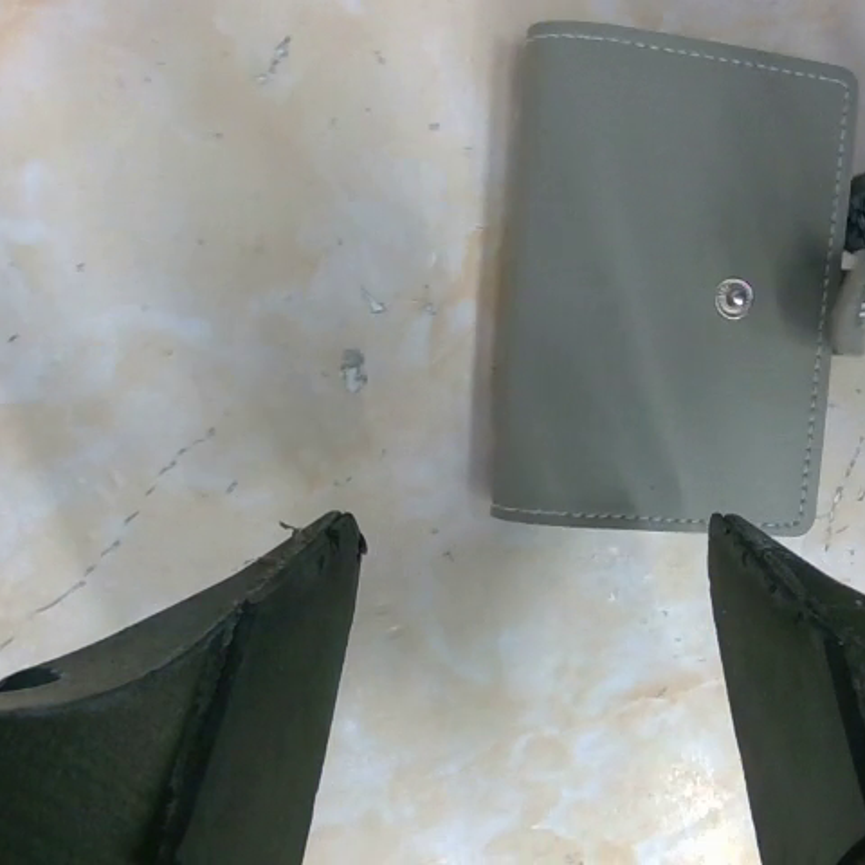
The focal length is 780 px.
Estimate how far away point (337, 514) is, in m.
0.153
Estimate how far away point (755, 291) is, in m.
0.171
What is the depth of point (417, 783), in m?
0.181
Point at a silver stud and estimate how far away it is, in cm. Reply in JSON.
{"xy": [734, 296], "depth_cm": 17.0}
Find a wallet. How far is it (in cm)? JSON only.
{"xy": [674, 206], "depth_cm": 16.5}
